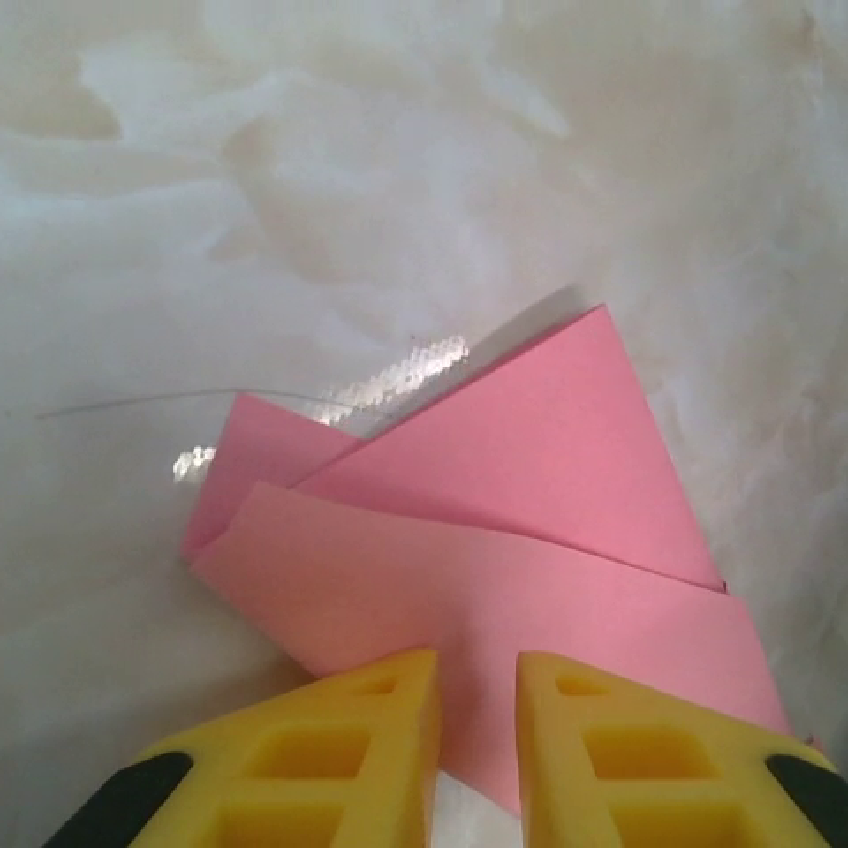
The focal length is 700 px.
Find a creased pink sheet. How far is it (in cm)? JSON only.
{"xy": [348, 583], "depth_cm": 8.4}
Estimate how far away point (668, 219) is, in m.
0.13
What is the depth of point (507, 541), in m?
0.10
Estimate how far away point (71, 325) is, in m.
0.08
